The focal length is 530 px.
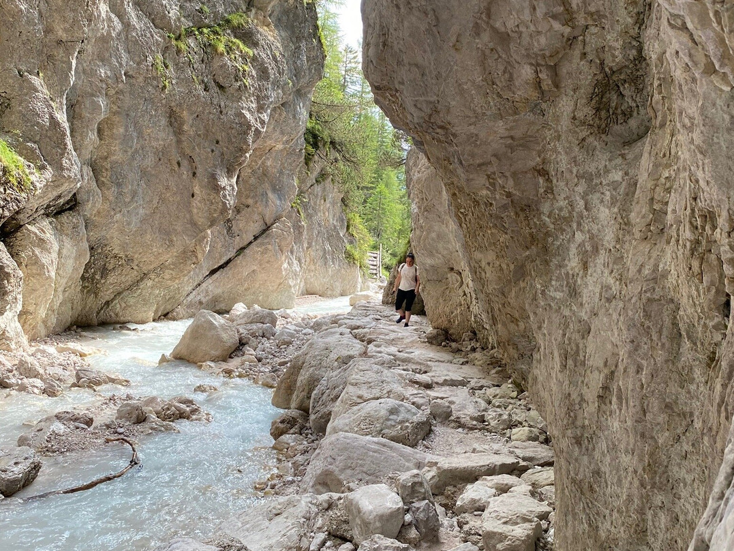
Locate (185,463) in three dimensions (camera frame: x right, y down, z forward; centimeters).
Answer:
(-177, 182, 516)

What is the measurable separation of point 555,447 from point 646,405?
1001mm

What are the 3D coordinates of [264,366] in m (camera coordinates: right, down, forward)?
(-1.74, 1.55, 9.07)

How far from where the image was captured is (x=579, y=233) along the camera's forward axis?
2716mm

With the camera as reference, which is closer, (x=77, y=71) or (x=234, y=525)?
(x=234, y=525)

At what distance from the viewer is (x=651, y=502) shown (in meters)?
1.92

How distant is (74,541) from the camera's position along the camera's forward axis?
3767mm

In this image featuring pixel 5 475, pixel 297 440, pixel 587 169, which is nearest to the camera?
pixel 587 169

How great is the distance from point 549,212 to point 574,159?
0.35 meters

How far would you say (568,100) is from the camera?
2810 millimetres

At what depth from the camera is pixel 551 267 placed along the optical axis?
300 cm

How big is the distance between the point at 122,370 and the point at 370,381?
5057mm

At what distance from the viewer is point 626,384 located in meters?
2.06

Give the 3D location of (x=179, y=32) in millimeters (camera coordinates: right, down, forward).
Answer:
(-4251, -5511, 12058)

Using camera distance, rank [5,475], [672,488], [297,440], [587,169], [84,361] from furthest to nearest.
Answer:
[84,361] → [297,440] → [5,475] → [587,169] → [672,488]

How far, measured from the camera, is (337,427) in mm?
4477

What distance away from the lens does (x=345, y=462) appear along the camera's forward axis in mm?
3701

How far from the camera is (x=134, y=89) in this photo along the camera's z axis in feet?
35.5

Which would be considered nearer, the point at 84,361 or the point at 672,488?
the point at 672,488

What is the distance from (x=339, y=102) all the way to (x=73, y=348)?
1575cm

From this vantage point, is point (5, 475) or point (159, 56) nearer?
point (5, 475)

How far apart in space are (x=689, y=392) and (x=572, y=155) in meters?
1.43

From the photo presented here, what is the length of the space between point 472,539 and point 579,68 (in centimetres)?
255
